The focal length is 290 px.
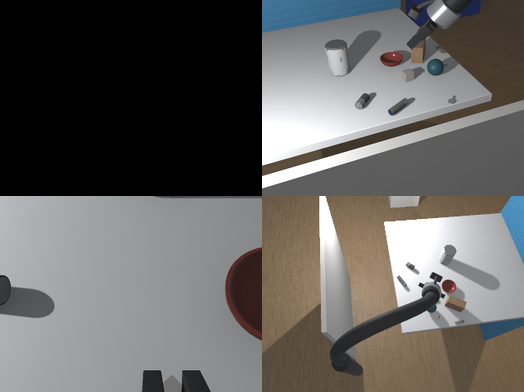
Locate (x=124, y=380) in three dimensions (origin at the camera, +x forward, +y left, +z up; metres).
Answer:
(0.223, 0.005, -0.065)

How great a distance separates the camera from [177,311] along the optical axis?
0.245m

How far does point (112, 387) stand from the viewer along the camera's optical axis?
0.221m

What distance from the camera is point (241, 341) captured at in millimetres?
228

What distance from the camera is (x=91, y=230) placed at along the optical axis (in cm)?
29.5

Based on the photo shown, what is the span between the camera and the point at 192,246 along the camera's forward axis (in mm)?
274

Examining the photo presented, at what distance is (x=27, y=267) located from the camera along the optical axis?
0.281 meters

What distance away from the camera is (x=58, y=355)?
237 millimetres

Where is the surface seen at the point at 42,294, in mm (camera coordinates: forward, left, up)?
(265, 79, -1)

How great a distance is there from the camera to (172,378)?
19.0cm

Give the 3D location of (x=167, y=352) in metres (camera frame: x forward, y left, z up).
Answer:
(0.229, -0.029, -0.046)

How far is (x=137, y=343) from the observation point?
0.772ft
